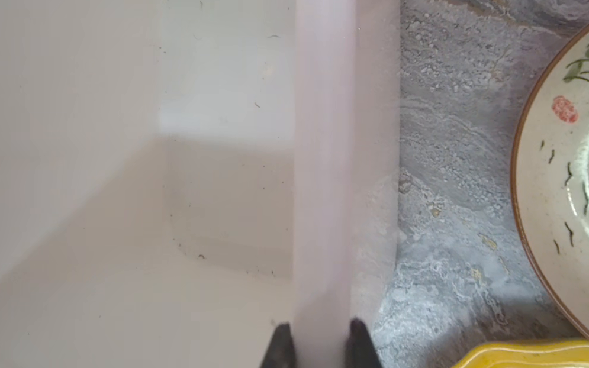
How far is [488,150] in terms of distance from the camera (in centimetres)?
22.9

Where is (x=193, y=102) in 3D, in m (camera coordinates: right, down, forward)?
(-0.073, -0.058, 0.294)

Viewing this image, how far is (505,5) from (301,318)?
0.215 metres

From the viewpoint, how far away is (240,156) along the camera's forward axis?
288 millimetres

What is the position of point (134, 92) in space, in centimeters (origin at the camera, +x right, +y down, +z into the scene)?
(-11.3, -6.3, 28.5)

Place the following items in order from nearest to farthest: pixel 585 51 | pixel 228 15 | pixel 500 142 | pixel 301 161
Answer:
pixel 301 161
pixel 585 51
pixel 500 142
pixel 228 15

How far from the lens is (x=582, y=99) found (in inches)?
7.73

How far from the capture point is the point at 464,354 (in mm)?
254

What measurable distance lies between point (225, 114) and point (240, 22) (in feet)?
0.204

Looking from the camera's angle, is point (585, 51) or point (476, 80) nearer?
point (585, 51)

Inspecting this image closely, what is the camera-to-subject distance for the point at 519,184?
197mm

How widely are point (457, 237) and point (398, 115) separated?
0.078 metres

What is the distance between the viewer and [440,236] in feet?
0.816

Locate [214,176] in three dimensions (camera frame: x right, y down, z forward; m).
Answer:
(-0.057, -0.007, 0.298)

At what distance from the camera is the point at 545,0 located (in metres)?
0.204

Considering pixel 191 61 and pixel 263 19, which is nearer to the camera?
pixel 263 19

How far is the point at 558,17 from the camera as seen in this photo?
20.3cm

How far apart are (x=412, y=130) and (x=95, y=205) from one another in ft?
0.686

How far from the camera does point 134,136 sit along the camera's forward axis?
0.952 feet

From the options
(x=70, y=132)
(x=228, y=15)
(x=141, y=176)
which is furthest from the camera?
(x=141, y=176)

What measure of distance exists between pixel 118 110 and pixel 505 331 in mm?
278

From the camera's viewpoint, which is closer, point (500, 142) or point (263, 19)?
point (500, 142)

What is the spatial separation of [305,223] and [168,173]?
0.254 metres
